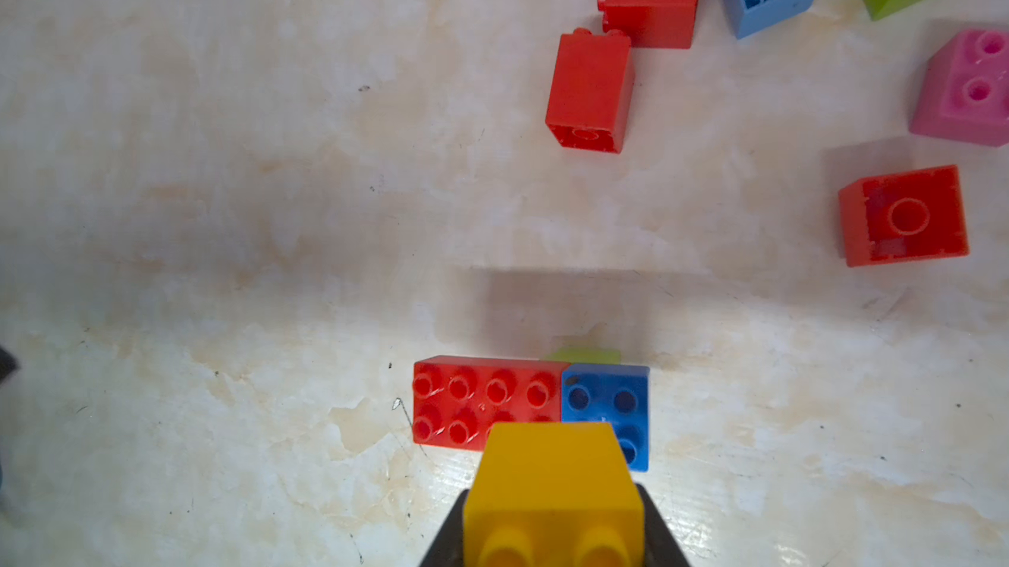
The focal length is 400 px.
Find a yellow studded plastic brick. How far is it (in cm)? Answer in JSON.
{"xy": [555, 509], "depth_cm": 7.2}
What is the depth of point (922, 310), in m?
0.169
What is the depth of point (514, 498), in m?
0.075
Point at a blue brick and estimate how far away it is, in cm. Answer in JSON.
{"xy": [602, 390], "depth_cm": 14.7}
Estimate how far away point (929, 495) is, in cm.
16.7
